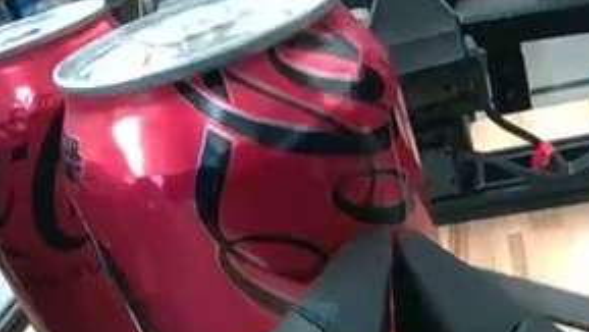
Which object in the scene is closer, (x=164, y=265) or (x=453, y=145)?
(x=164, y=265)

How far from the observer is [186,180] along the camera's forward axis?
113mm

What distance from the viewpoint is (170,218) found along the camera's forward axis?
0.377ft

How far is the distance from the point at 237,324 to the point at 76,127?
48 mm

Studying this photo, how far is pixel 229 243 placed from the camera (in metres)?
0.115

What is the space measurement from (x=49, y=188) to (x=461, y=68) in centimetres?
35.2

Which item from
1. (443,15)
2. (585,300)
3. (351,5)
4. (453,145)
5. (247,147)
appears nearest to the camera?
(247,147)

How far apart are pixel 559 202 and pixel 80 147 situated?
1.425 feet

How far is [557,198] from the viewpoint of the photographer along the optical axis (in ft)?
1.594

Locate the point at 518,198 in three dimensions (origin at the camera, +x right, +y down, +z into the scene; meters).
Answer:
(0.171, 0.025, 0.495)

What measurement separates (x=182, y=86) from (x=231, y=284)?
1.40 inches

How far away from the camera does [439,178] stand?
506mm

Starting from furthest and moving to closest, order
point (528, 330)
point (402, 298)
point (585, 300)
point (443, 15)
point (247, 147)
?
point (443, 15), point (585, 300), point (247, 147), point (402, 298), point (528, 330)

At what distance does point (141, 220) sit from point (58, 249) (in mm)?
72

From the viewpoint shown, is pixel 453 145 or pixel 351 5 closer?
pixel 453 145

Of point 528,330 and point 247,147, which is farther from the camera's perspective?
point 247,147

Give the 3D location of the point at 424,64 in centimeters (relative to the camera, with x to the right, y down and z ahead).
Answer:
(9.2, -7.2, 46.0)

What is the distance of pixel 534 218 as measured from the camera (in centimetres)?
48.3

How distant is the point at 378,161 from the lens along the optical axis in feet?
0.390

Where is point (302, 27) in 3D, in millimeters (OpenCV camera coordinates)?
(2, -25, 120)

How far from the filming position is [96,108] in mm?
122

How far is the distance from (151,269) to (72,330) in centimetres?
8.6

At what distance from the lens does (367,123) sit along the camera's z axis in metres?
0.117
